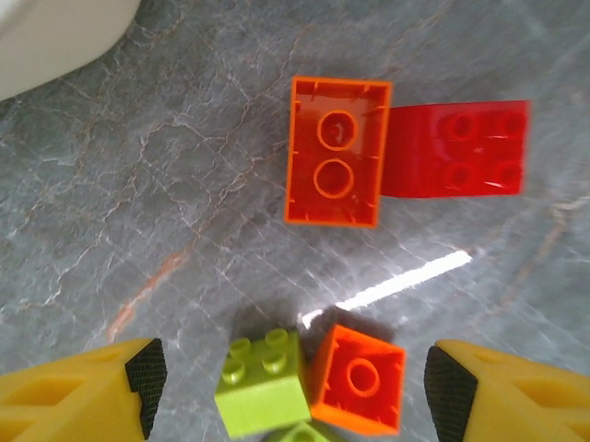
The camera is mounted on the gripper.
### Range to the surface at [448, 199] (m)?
0.14 m

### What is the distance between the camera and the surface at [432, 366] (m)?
0.09 m

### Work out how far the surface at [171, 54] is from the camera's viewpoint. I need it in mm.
135 mm

